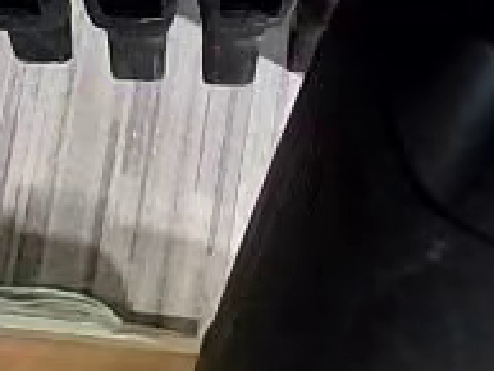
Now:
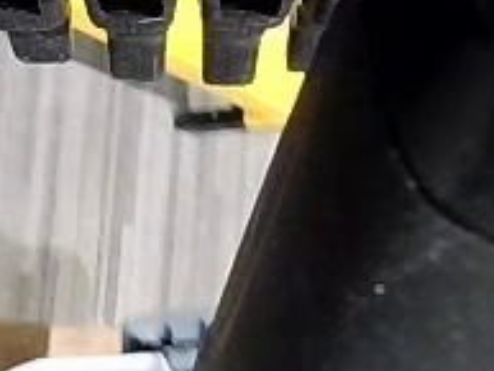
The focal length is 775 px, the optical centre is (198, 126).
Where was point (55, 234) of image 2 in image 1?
hidden
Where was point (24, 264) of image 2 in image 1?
hidden
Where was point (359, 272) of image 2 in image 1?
on the gripper
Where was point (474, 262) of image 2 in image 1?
on the gripper
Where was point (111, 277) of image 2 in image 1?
hidden
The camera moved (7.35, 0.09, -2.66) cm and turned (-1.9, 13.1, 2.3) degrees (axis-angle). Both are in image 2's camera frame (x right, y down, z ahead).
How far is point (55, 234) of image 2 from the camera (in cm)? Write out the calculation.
In image 1: hidden, so can't triangulate
Depth ≈ 85.5 cm
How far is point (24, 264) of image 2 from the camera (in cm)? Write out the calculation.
In image 1: hidden, so can't triangulate
Depth ≈ 81.8 cm
